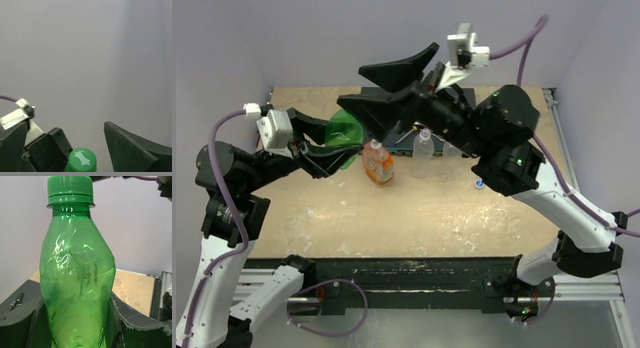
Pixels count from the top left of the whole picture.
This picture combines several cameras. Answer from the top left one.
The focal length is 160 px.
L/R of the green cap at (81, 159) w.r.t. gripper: Right
